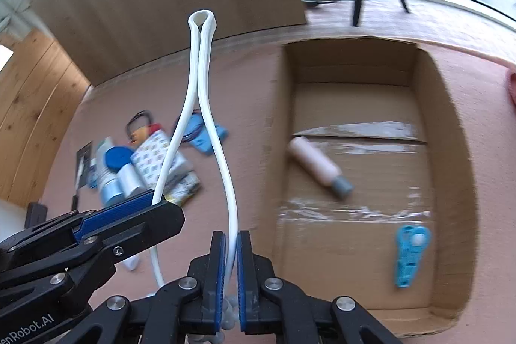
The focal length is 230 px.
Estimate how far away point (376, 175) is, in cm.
18.6
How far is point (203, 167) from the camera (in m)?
0.268
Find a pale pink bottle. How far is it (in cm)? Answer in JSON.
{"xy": [317, 166], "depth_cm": 19.3}
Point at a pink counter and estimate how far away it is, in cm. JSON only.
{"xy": [240, 104], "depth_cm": 28.4}
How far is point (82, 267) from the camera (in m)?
0.069
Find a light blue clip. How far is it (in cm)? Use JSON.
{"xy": [409, 253], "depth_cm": 12.9}
